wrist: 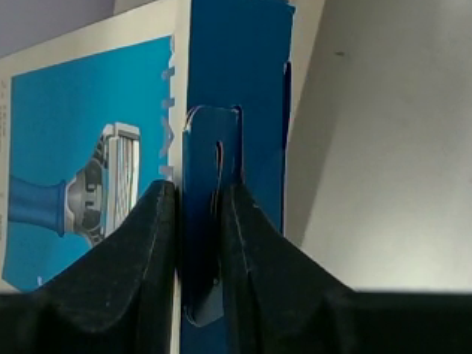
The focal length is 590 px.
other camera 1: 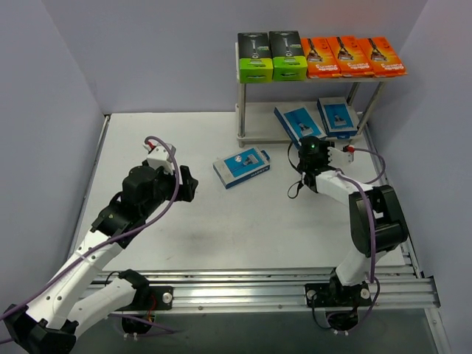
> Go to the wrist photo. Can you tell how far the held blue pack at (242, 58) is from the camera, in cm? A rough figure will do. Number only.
14
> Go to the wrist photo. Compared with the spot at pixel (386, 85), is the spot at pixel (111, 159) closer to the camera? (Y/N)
Y
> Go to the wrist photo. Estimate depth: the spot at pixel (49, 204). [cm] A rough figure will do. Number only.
22
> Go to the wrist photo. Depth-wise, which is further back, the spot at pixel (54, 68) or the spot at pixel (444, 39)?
spot at pixel (444, 39)
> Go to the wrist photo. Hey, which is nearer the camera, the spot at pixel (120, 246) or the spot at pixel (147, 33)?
spot at pixel (120, 246)
